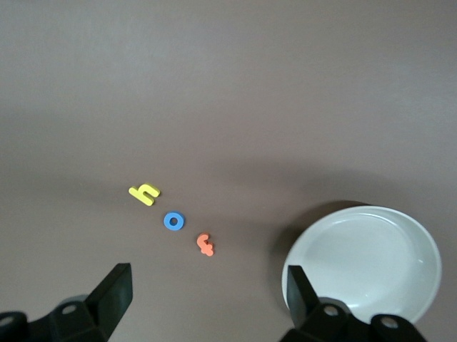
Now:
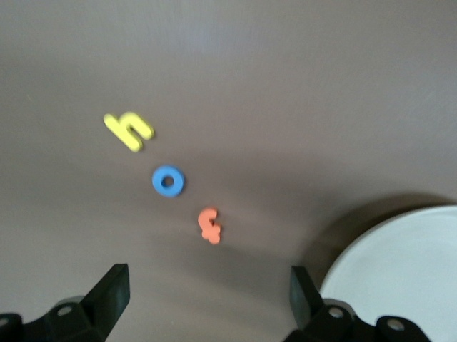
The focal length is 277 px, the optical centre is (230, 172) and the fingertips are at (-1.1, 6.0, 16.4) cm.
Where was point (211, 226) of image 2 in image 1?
[206, 244]
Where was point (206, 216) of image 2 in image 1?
[202, 239]
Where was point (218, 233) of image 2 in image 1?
[211, 248]
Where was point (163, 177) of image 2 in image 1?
[170, 219]
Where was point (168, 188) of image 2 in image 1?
[174, 225]
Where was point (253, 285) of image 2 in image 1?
[241, 279]
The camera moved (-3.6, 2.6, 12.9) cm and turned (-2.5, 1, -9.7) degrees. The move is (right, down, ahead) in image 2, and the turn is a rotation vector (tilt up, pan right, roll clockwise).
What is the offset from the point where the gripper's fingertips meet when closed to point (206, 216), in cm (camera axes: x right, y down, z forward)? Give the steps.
In image 1: (202, 239)
Lens distortion: small, but the parallax is too slight for a reliable depth
Depth ≈ 23.2 cm
Right of the camera = (x - centre x) × depth / focal length = (206 - 230) × 23.2 / 277 = -2.0 cm
Down from the camera = (y - centre y) × depth / focal length = (216 - 172) × 23.2 / 277 = 3.7 cm
From the fingertips = (right, down, depth) - fingertips = (-2.0, 3.7, 23.2) - (-1.1, 6.0, 16.4) = (-0.9, -2.3, 6.8) cm
Between the fingers? no
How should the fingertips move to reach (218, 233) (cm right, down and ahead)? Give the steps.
In image 1: (211, 248)
Lens distortion: small
Without the rotation = (211, 248) rotated by (2.5, -1, 9.7) degrees = (195, 231)
Shift in x = 195 - 218 = -23 px
Pixels from centre = 195 - 230 = -35 px
Depth = (focal length × move right - pixels from centre × move ahead) / shift = (277 × (-3.6) - (-35) × 12.9) / (-23) = (-997.2 - (-451.5)) / (-23) = -545.7 / (-23) = 23.7 cm
Right of the camera = (x - centre x) × depth / focal length = (218 - 230) × 23.7 / 277 = -1.0 cm
Down from the camera = (y - centre y) × depth / focal length = (233 - 172) × 23.7 / 277 = 5.2 cm
From the fingertips = (right, down, depth) - fingertips = (-1.0, 5.2, 23.7) - (-1.1, 6.0, 16.4) = (0.1, -0.8, 7.3) cm
Between the fingers? no
